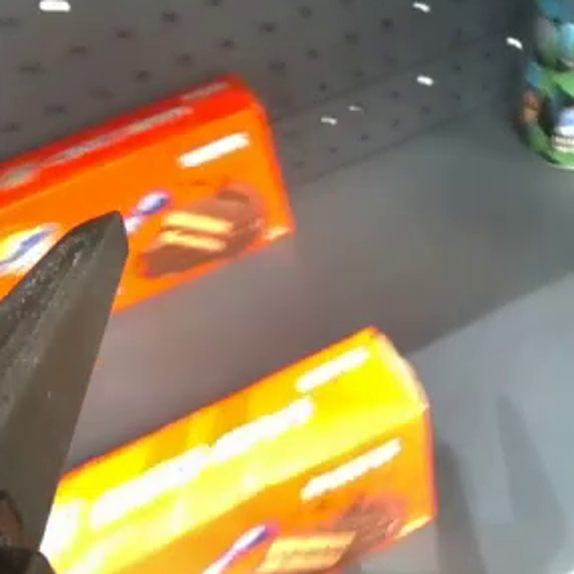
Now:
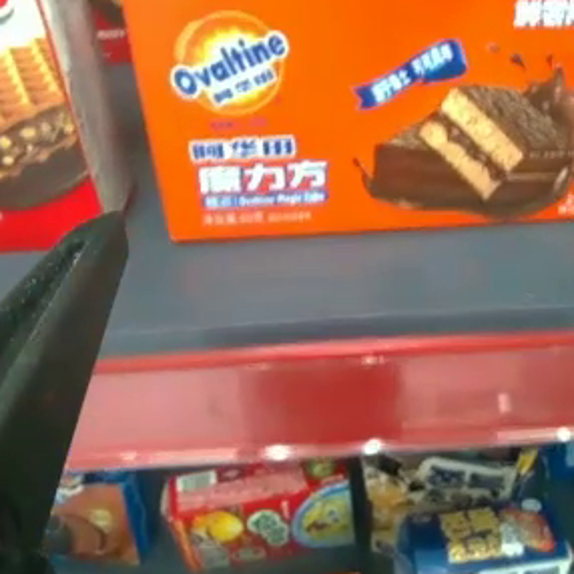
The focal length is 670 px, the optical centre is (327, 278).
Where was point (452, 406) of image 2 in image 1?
out of view
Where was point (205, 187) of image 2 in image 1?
out of view
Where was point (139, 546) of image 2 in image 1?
out of view
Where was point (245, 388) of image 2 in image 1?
out of view
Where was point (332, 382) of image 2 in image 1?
out of view
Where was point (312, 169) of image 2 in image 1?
out of view
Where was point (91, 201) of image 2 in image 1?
out of view
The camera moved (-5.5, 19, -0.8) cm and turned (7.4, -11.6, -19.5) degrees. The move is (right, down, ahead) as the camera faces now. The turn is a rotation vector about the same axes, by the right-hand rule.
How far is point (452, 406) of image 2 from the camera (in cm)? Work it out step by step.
Match in image 1: out of view, so can't triangulate
Estimated depth ≈ 21.7 cm
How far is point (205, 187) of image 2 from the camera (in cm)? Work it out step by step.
Match in image 1: out of view, so can't triangulate
Estimated depth ≈ 23.2 cm
